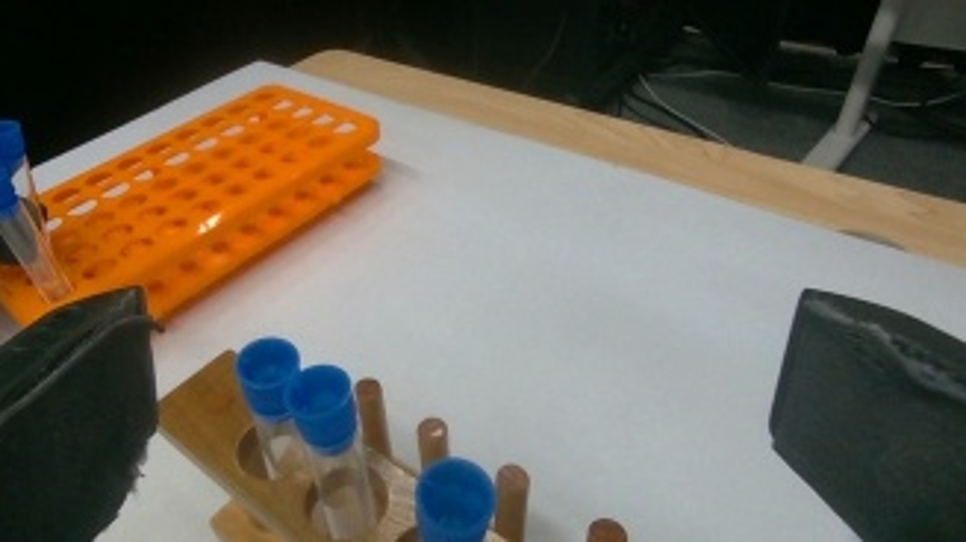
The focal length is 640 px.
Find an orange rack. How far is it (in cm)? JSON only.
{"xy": [195, 201], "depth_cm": 37.5}
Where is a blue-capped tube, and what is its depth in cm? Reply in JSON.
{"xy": [316, 396], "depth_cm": 15.7}
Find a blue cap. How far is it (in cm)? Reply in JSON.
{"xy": [455, 496], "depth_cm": 13.3}
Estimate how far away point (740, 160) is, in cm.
46.2
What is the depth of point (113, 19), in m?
1.106
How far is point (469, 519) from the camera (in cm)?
13.0
